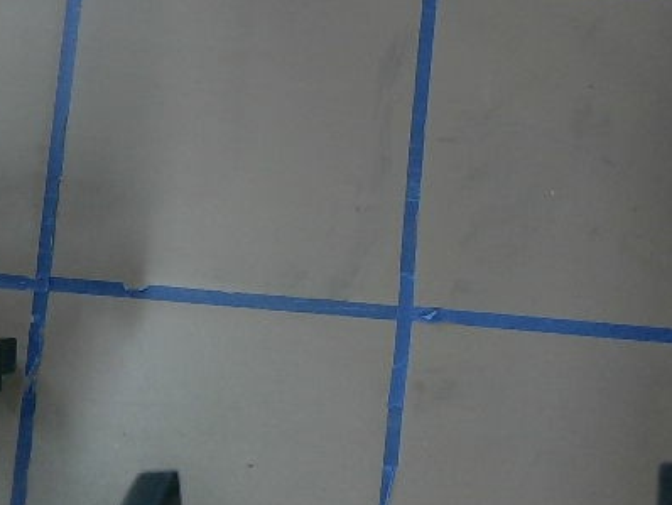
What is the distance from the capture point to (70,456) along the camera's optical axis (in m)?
0.534

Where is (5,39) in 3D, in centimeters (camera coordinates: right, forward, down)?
(-22.4, 52.9, -14.4)

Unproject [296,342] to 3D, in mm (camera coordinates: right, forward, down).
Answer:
(-26, 530, 60)

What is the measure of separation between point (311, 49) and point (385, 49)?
5.0cm

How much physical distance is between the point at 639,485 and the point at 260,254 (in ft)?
0.970

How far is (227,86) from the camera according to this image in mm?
527

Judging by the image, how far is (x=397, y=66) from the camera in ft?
1.722

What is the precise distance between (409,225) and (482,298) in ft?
0.226

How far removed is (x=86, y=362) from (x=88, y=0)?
244mm

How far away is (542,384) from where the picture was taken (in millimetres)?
528

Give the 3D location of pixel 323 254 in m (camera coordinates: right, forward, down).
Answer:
(-0.008, 0.528, 0.001)

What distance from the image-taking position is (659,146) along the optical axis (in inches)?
20.59

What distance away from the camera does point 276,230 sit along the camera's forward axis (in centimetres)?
52.9

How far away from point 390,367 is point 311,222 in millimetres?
111

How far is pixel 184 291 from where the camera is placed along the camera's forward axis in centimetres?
53.0

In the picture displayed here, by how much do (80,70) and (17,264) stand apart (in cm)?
13.7

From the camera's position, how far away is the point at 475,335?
0.528 meters

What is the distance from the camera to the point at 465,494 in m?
0.530
